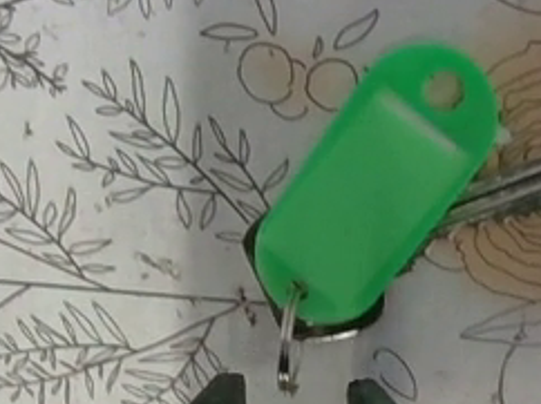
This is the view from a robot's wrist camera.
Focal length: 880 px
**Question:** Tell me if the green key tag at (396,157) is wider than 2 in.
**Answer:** No

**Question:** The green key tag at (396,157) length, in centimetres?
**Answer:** 4.5 cm

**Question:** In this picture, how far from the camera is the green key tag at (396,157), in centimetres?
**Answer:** 13.2 cm

